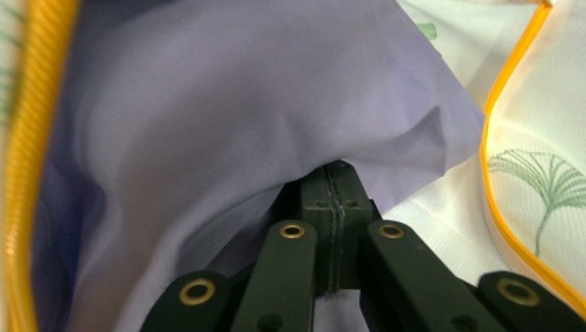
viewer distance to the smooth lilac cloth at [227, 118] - 0.08 metres.
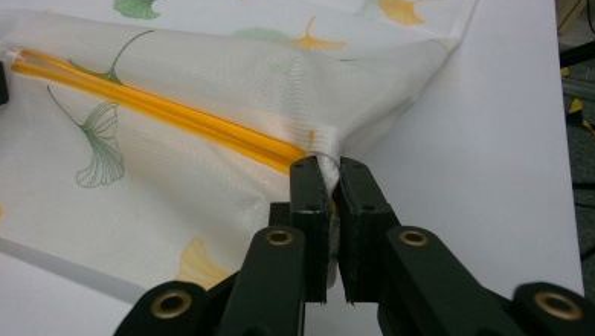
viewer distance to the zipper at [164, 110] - 0.17 metres.
